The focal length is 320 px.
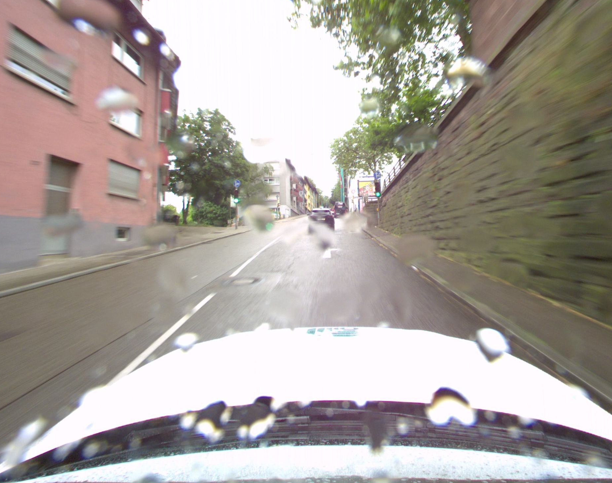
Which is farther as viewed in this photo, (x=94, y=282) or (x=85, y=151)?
(x=85, y=151)

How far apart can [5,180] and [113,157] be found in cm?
446

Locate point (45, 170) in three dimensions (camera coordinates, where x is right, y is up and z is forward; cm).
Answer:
(-786, 219, 1013)

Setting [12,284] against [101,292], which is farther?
[12,284]

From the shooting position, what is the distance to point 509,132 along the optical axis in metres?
6.14

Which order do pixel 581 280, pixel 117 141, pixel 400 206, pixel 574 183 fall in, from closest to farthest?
pixel 581 280 < pixel 574 183 < pixel 117 141 < pixel 400 206

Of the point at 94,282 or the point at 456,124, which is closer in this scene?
the point at 94,282

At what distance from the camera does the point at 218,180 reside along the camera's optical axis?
3114cm

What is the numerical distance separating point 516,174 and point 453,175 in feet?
11.3

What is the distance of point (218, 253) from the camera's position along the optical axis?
1225cm

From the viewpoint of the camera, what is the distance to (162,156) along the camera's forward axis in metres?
16.1

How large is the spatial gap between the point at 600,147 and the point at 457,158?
516 centimetres

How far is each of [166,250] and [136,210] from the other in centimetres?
255

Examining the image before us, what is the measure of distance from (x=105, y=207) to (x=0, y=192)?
3.90 m

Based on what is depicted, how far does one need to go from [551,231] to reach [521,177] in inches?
54.4

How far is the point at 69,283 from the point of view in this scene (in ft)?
26.8

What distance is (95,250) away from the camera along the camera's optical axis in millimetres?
12379

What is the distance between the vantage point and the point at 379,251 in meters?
11.3

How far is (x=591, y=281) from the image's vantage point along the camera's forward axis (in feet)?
12.5

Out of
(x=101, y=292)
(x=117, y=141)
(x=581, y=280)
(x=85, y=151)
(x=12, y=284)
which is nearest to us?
(x=581, y=280)

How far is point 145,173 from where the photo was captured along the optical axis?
1528 cm

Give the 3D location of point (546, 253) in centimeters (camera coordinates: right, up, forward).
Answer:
(370, -17, 470)

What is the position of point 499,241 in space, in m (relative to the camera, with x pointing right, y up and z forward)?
(3.89, 0.00, 6.16)
